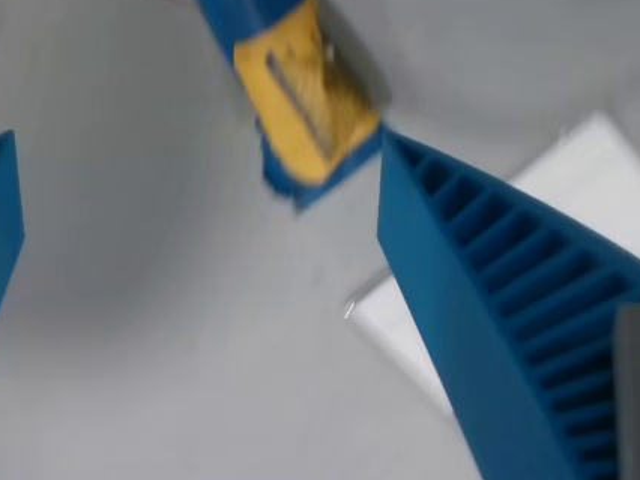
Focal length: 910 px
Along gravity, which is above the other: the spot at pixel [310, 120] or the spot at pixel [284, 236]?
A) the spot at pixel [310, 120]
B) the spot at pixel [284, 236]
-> A
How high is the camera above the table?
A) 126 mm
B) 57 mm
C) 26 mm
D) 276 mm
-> D
